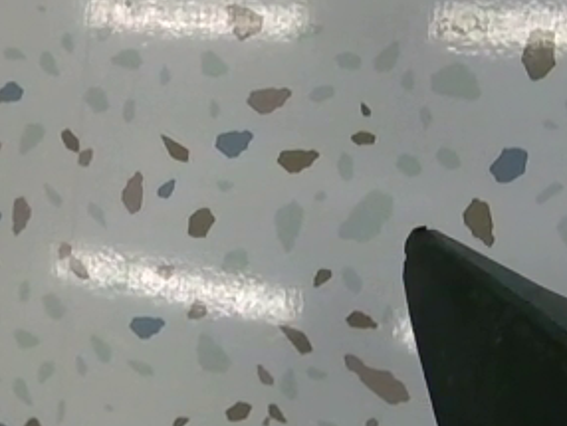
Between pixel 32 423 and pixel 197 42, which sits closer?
pixel 197 42

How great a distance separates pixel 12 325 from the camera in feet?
1.366

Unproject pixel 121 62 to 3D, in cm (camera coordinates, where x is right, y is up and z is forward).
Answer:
(-8.1, 7.6, 38.1)

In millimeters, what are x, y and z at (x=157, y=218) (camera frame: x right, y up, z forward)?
(-62, -3, 382)

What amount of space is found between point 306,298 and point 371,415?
5.7 centimetres

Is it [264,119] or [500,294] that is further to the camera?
[264,119]

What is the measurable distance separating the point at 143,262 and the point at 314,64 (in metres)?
0.129

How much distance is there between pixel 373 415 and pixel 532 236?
4.05 inches

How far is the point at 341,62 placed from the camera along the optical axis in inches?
13.57

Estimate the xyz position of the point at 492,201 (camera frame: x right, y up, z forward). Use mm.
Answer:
(84, 5, 330)

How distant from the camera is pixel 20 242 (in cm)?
41.1

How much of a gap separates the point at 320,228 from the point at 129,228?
98 mm

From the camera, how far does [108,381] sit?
0.399m

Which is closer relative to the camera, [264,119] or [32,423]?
[264,119]

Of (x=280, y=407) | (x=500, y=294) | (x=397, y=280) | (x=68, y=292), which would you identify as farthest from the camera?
(x=68, y=292)

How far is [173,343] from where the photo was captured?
0.384 meters

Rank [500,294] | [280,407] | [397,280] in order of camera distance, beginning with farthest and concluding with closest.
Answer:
[280,407] > [397,280] > [500,294]

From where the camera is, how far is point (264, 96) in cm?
35.8

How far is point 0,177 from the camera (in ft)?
1.351

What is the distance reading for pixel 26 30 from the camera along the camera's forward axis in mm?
399

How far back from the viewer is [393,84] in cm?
33.8

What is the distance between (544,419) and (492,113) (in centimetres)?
24.3

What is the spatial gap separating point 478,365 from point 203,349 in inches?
10.71
